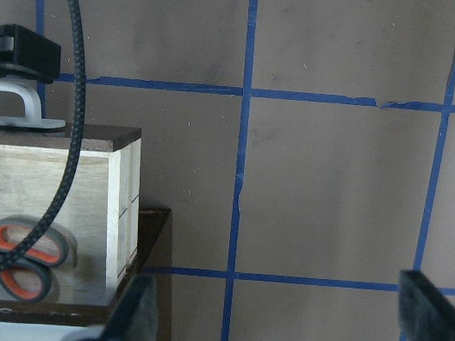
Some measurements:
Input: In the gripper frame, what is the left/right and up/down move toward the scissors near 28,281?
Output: Left: 21.5 cm / down: 9.9 cm
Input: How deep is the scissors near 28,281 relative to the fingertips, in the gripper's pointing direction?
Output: 19.9 cm
